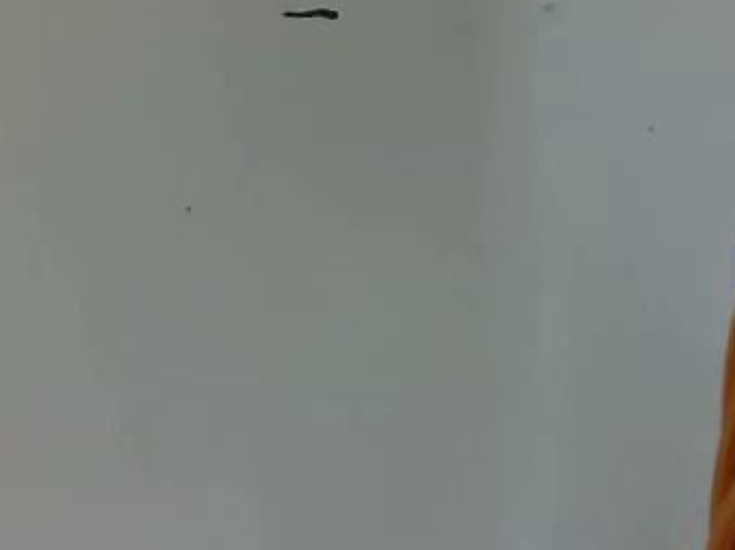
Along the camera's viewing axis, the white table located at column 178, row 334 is 0.34 m out.
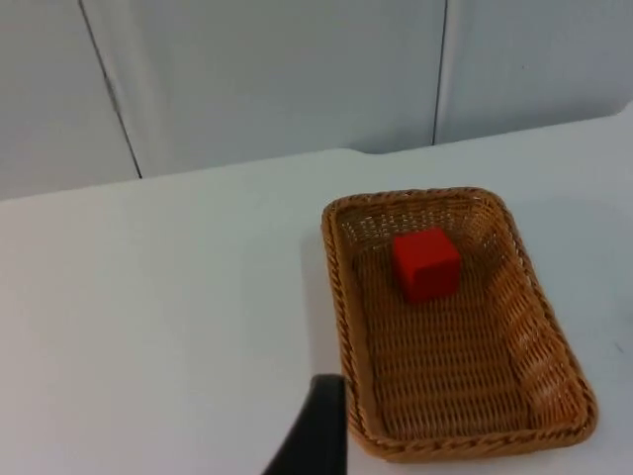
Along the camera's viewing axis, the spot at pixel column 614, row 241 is 0.67 m out.
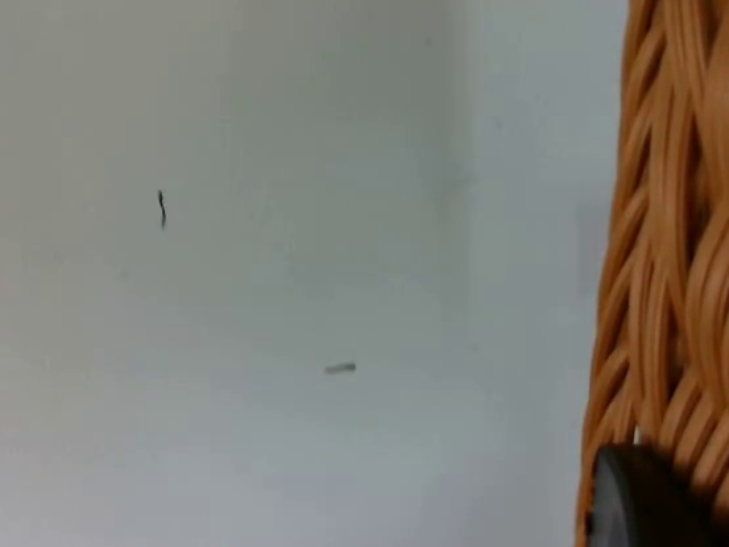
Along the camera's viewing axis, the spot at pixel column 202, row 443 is 0.32 m out.
